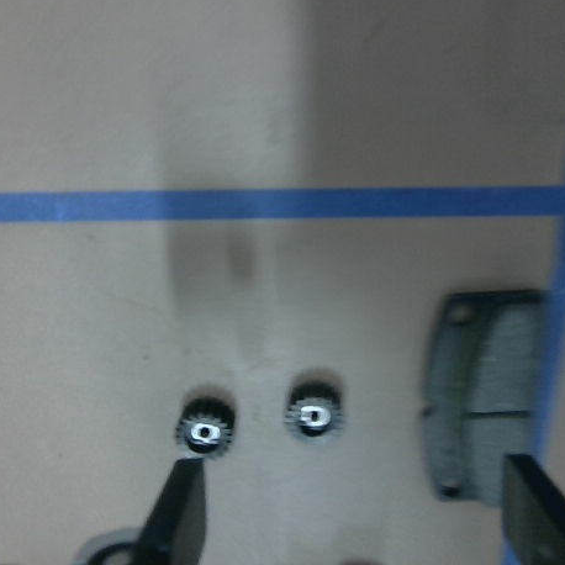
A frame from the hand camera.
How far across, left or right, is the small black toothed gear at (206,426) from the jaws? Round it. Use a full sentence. Centering the tool tip on the small black toothed gear at (206,426) calls for a sideways translation of 5 centimeters left.
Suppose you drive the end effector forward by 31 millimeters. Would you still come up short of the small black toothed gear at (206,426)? Yes
